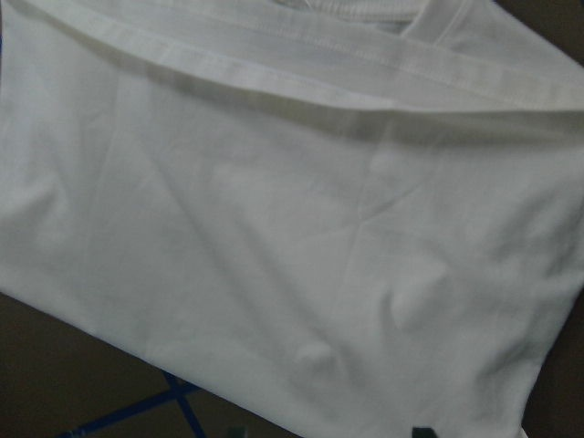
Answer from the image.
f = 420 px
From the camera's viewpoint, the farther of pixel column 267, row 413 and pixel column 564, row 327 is pixel column 267, row 413.
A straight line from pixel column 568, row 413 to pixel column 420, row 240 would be 15 cm long.
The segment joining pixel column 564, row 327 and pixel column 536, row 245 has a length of 6 cm.
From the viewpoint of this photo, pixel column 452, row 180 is 29 cm away.
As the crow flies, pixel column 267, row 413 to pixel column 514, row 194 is 24 cm.
